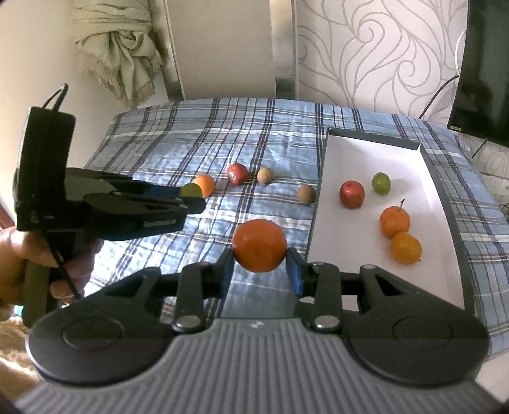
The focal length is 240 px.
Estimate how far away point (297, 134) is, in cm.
44.0
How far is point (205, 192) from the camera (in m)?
0.320
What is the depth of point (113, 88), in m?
0.509
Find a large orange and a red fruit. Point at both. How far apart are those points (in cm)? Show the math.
Large orange: pixel (258, 242), depth ≈ 13.7 cm
Red fruit: pixel (350, 191), depth ≈ 27.2 cm
Difference in the image plane ≈ 11.6 cm
Depth difference = 27.2 - 13.7 = 13.5 cm
Total distance = √(difference in the image plane² + depth difference²) = √(11.6² + 13.5²) = 17.8 cm
